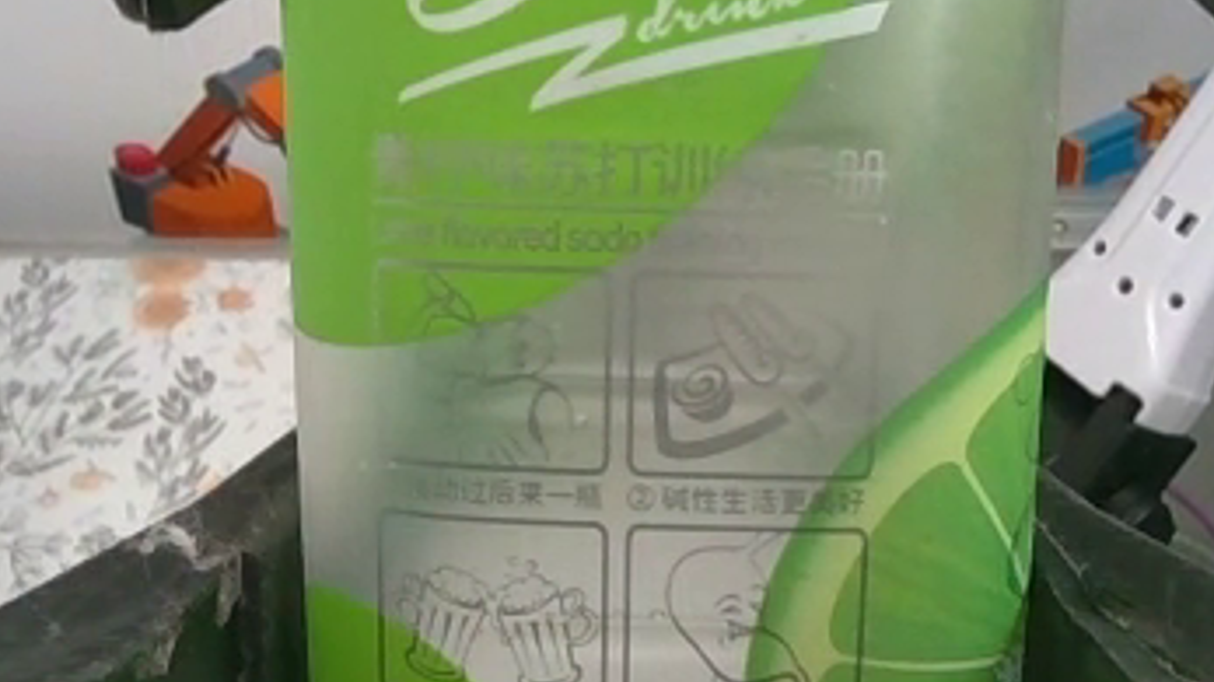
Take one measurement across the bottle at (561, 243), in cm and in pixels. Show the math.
True span: about 5.0 cm
Edges: (295, 243), (1047, 243)
Span in pixels = 1047 - 295 = 752 px
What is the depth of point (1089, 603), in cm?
8.9
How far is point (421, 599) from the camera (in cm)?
9.0
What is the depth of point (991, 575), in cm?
9.2
